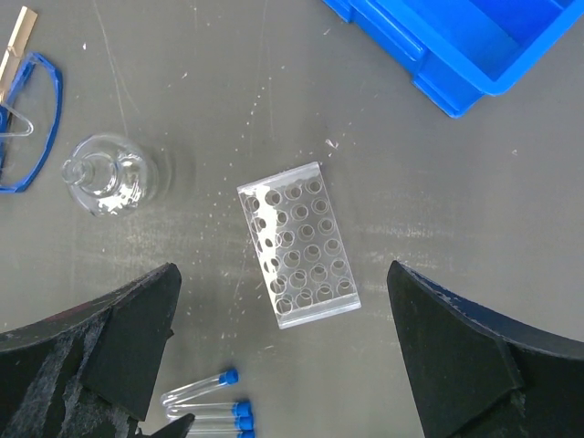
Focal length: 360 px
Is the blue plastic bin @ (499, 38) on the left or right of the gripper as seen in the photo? Right.
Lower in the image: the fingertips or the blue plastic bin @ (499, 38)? The fingertips.
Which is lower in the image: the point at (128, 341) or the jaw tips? The point at (128, 341).
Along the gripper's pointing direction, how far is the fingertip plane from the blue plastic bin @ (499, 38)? 24.8 centimeters.
